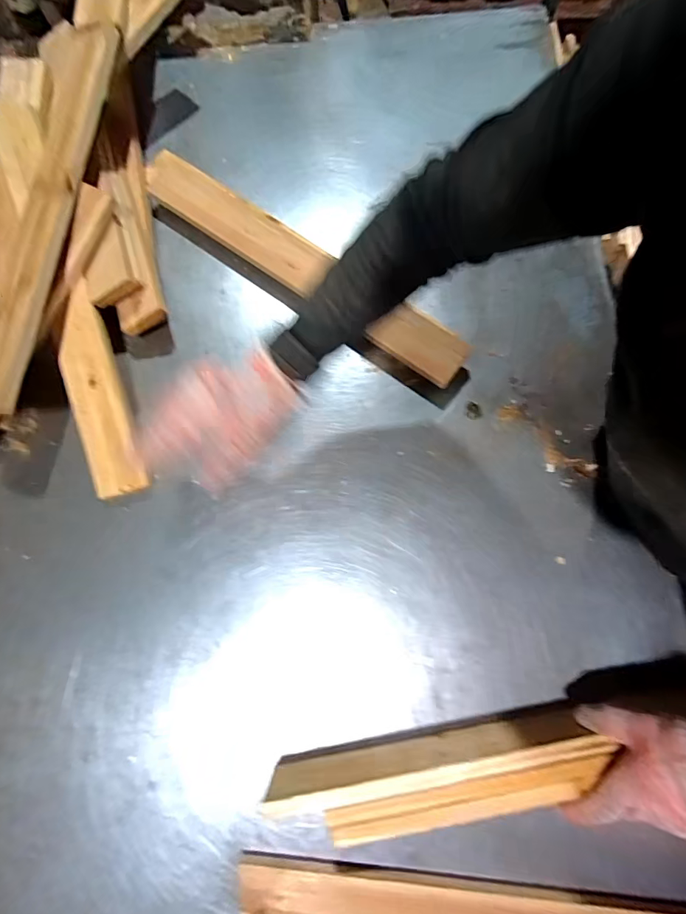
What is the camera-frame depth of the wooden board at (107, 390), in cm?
49.3
